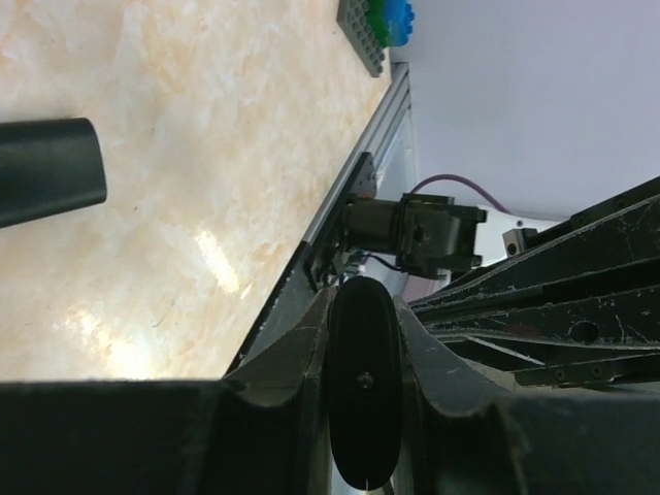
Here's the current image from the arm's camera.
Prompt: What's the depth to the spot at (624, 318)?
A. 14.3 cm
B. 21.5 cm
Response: A. 14.3 cm

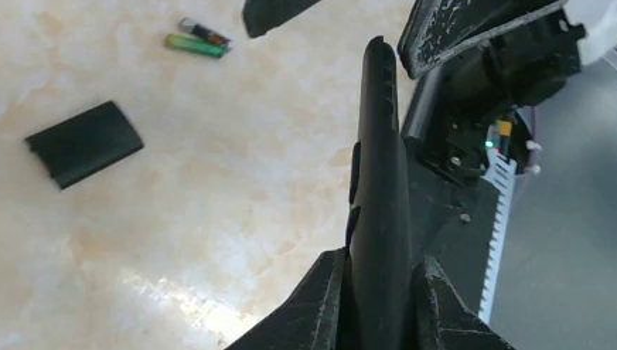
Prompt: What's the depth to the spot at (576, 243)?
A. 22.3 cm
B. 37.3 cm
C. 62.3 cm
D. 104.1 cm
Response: C. 62.3 cm

